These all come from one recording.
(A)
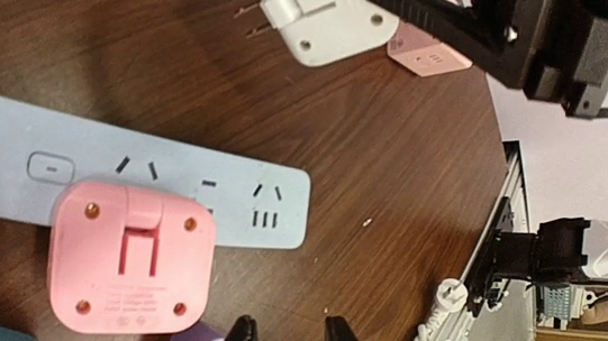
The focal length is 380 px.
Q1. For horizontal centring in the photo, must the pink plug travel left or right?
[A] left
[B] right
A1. [B] right

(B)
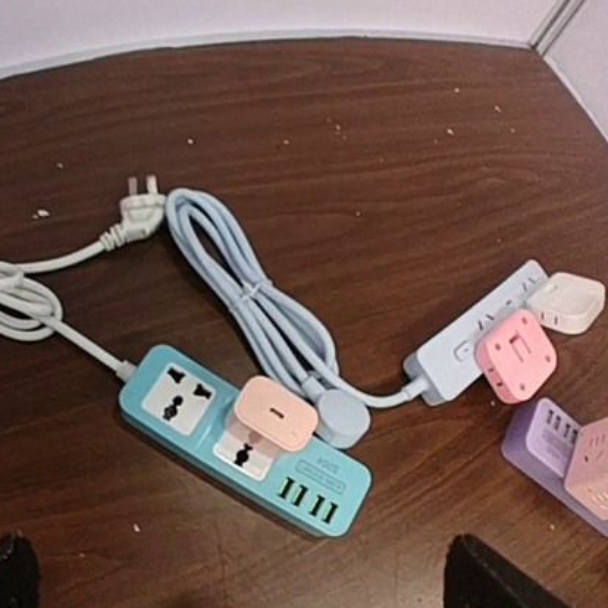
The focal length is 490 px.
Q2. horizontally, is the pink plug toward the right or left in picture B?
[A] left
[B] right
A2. [B] right

